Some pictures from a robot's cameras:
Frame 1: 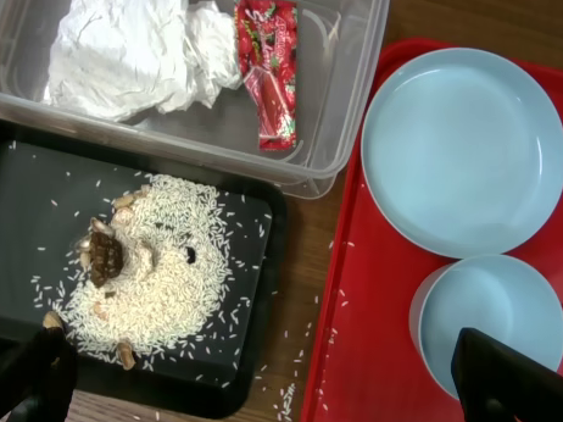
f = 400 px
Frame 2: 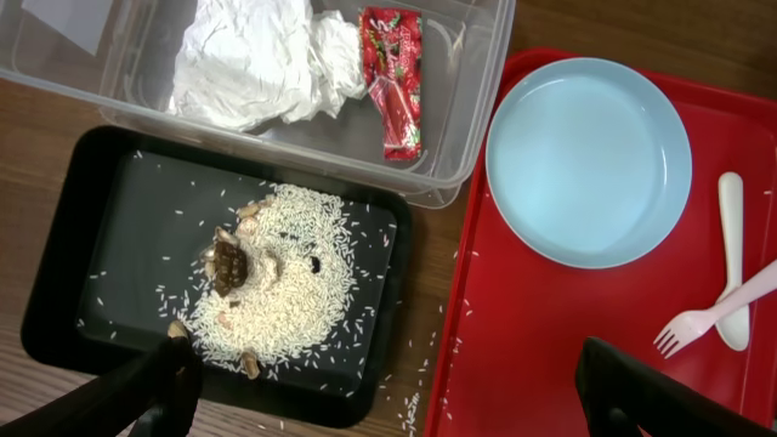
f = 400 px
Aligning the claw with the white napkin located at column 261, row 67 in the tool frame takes 107 millimeters left and 42 millimeters up.
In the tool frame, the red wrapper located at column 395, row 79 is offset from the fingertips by 5 millimeters right, 32 millimeters up and 286 millimeters forward.
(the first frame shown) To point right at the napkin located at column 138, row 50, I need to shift 107 millimeters left and 47 millimeters up.
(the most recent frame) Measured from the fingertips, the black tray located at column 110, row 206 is 341 millimeters away.
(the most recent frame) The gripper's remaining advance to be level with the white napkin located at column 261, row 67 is 280 millimeters.
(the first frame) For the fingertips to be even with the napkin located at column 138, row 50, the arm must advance 284 millimeters.
